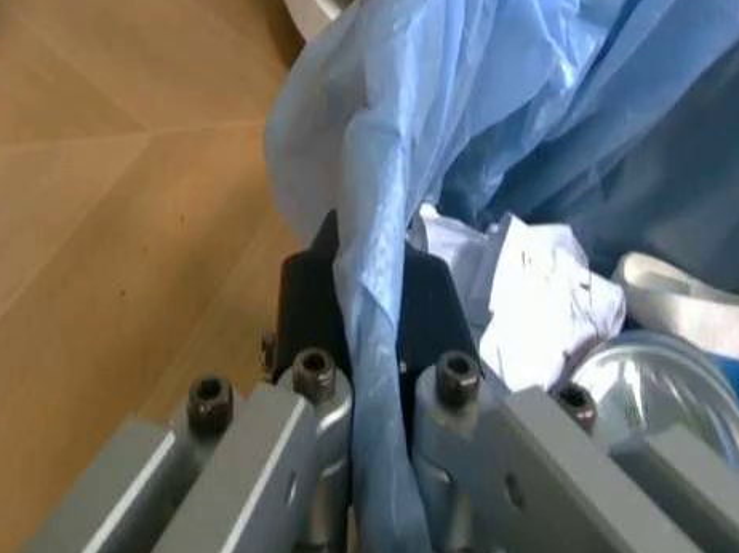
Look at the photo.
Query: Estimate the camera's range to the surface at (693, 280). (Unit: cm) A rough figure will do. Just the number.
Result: 22
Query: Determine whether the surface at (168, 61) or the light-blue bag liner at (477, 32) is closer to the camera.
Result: light-blue bag liner at (477, 32)
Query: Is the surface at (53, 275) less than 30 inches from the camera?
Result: yep
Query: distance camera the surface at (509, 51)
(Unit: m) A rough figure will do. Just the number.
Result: 0.17
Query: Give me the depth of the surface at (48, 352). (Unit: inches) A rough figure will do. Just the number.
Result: 16
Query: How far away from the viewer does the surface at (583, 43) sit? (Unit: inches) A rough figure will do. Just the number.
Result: 7
